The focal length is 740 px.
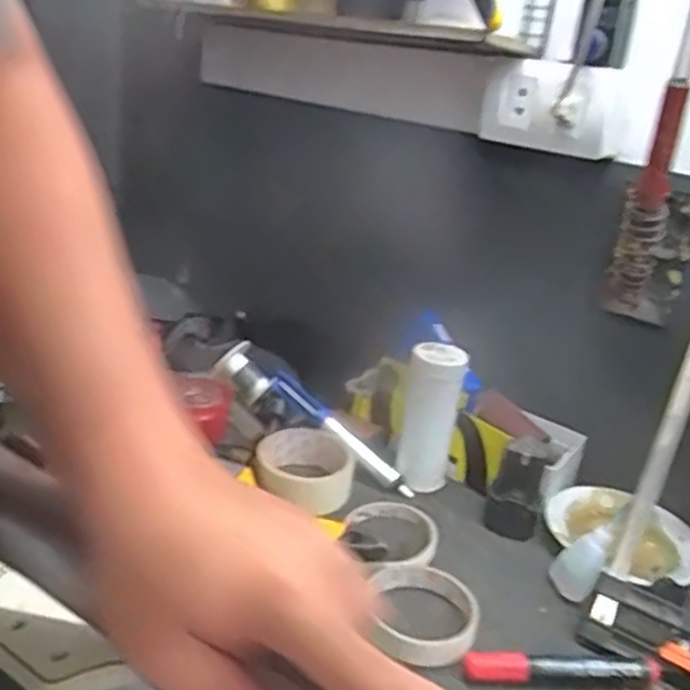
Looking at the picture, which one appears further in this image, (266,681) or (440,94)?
(440,94)

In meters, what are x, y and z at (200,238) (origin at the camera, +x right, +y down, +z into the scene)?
(-0.194, -0.145, 0.999)

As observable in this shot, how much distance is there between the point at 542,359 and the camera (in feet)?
2.588

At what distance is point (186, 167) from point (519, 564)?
0.656 meters

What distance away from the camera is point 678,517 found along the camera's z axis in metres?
0.686

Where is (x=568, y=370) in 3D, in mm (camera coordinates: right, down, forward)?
(235, 27, 768)

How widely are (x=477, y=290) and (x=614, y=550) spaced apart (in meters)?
0.333

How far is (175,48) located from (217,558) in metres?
0.800

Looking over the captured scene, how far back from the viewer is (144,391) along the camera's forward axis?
0.353 meters

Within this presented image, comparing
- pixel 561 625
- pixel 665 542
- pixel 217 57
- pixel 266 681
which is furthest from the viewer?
pixel 217 57

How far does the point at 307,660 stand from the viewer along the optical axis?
28.8cm

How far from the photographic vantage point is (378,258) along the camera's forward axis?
89.9cm

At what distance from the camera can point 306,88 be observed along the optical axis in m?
0.890

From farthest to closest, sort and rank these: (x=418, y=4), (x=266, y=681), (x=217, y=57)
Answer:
1. (x=217, y=57)
2. (x=418, y=4)
3. (x=266, y=681)

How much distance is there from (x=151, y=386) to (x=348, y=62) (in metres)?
0.606

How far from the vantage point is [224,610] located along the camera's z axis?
295 mm

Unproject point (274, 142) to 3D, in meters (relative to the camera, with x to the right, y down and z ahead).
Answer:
(-0.089, -0.258, 0.931)

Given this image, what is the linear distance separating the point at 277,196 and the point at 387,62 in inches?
9.10

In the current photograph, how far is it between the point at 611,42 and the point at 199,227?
0.584m

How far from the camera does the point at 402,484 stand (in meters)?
0.705

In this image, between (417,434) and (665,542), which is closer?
(665,542)

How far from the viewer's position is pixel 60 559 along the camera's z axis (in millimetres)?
385

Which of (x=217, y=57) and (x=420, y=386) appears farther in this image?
(x=217, y=57)
